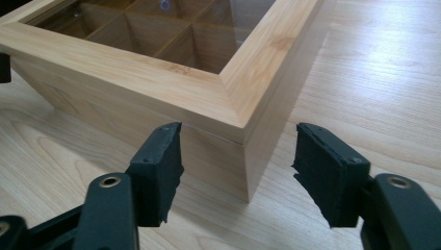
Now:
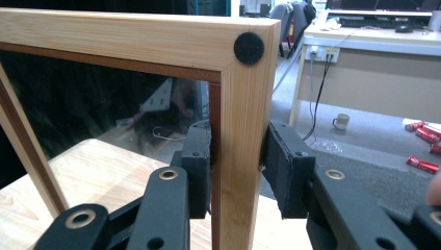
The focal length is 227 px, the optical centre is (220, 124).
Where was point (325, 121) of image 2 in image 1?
out of view
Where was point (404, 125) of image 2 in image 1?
out of view
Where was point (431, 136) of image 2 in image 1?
out of view
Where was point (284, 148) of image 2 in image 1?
on the gripper
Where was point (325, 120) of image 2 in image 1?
out of view
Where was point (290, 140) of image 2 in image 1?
on the gripper
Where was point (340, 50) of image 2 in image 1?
out of view
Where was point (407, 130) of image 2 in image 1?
out of view
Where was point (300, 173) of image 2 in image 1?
on the gripper
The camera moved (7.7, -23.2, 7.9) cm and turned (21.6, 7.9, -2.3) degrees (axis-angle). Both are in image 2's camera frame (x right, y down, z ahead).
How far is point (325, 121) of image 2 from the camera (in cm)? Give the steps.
In image 1: out of view, so can't triangulate
Depth ≈ 185.1 cm
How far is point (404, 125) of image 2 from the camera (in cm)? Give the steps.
In image 1: out of view, so can't triangulate
Depth ≈ 179.4 cm
